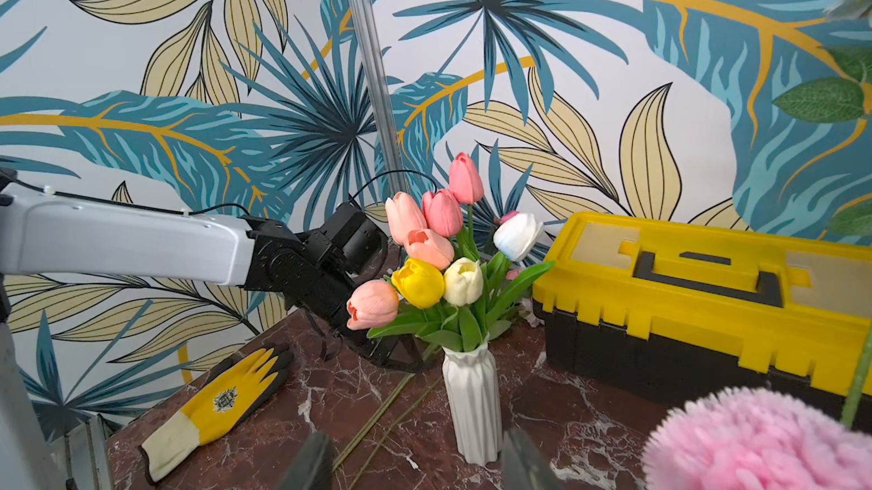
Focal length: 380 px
1. What is the separation between the fingertips and the frilly pink carnation at (792, 484)?
Approx. 11.4 cm
2. Along the approach direction, how far is the white ribbed vase at (474, 402) past the fingertips?
Approx. 23.4 cm
3. lateral offset of the white ribbed vase at (474, 402) from the gripper fingers?
6.3 cm to the right
